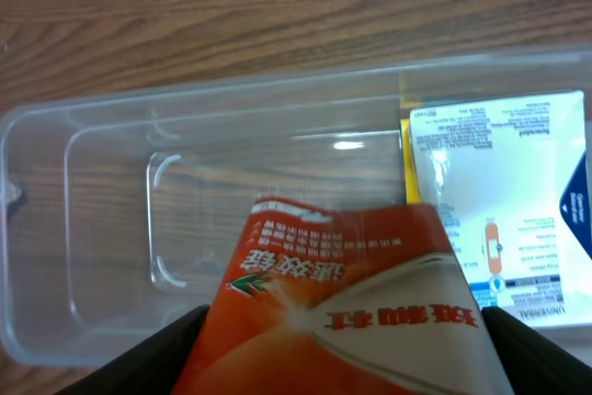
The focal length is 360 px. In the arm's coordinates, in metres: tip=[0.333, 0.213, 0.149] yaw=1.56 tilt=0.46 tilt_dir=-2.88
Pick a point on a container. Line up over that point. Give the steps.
Container: pixel (143, 166)
Going straight down, the gripper lands at: (342, 326)
Offset right in the picture ≈ -0.184 m
Offset up in the picture ≈ 0.059 m
Picture right, in the arm's axes = (cos(yaw), sin(yaw)) = (cos(1.56), sin(1.56)) = (0.011, 1.000)
Picture up, in the arm's axes = (-sin(yaw), cos(yaw)) = (-1.000, 0.011)
Move = offset right * picture right + offset up * picture up = -0.184 * (0.011, 1.000) + 0.059 * (-1.000, 0.011) = (-0.061, -0.183) m
Goal = tip + move = (0.333, 0.213) + (-0.061, -0.183) = (0.272, 0.030) m
Distance to move = sqrt((-0.061)^2 + (-0.183)^2) = 0.193 m
Lined up before moving (within 0.02 m)? 0.193 >= 0.02, so no
